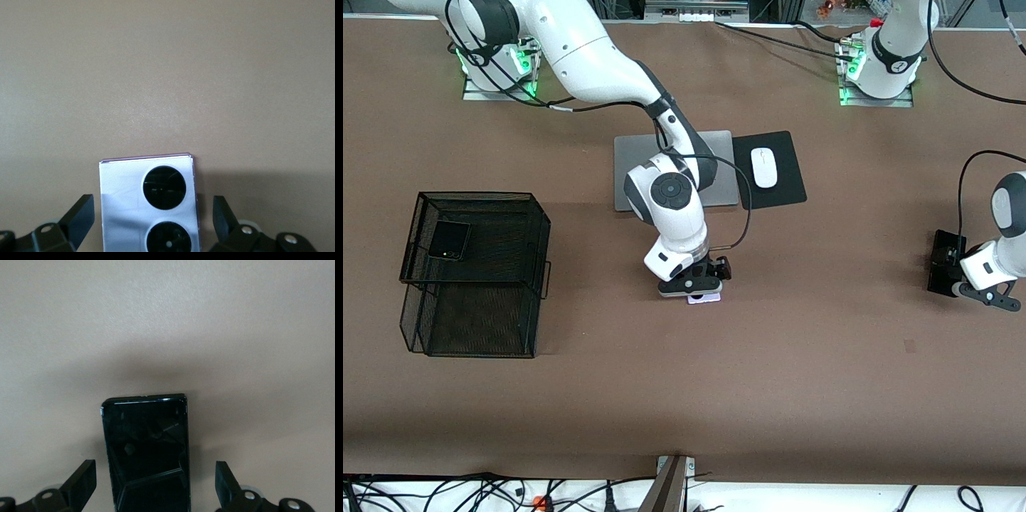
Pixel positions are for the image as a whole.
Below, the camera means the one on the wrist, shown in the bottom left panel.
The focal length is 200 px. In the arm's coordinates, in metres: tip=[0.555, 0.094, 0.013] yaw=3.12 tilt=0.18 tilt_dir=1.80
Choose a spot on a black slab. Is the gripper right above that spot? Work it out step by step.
Black slab: at (147, 451)
Spot straight below the gripper: (156, 462)
Error right in the image ~ -0.007 m
Error up in the image ~ 0.011 m
Image right, in the arm's axes = (cos(yaw), sin(yaw)) = (cos(3.12), sin(3.12)) = (-1.000, 0.022)
Image up, in the arm's axes = (-sin(yaw), cos(yaw)) = (-0.022, -1.000)
Move = error right * image right + error up * image up = -0.007 * (-1.000, 0.022) + 0.011 * (-0.022, -1.000) = (0.007, -0.011) m
Goal = tip + move = (0.555, 0.094) + (0.007, -0.011) = (0.562, 0.083) m
Length of the move = sqrt(0.007**2 + (-0.011)**2) = 0.013 m
Lined up (within 0.02 m)? 0.013 < 0.02, so yes
